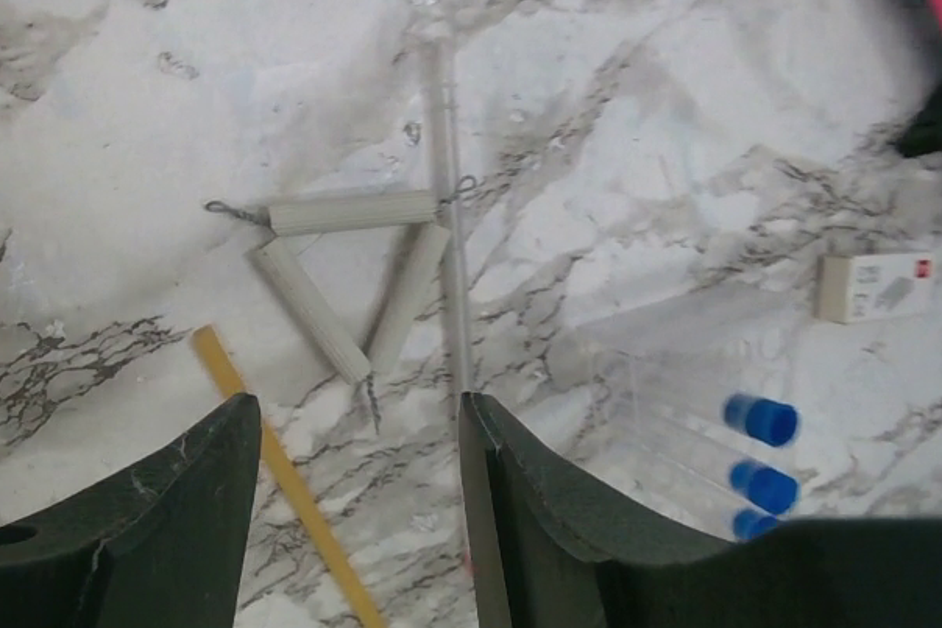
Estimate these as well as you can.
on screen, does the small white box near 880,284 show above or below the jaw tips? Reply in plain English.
In the 2D image, the small white box near 880,284 is above the jaw tips.
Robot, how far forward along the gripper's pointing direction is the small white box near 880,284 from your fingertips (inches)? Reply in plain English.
The forward offset of the small white box near 880,284 from the gripper's fingertips along the tool axis is 4.9 in.
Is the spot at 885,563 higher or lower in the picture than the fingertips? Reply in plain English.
In the picture, the spot at 885,563 appears lower than the fingertips.
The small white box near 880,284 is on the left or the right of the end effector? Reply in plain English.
Horizontally, the small white box near 880,284 is offset from the gripper to the right.
